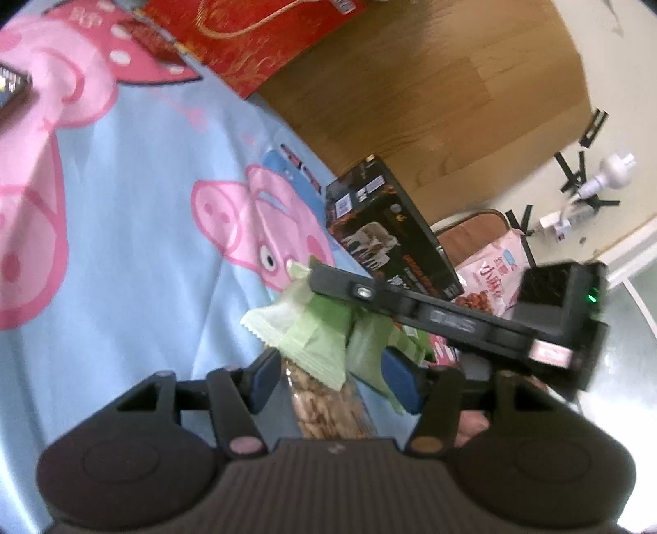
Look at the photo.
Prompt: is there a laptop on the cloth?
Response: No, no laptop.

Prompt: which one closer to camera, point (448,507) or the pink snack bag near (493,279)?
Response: Point (448,507).

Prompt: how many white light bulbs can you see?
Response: One.

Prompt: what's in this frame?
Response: A black gripper holds a light green packet over a blue cloth printed with pink cartoon pigs, with a dark box, snack bags and a wooden surface nearby.

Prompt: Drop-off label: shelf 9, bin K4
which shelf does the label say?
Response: The label says shelf 9.

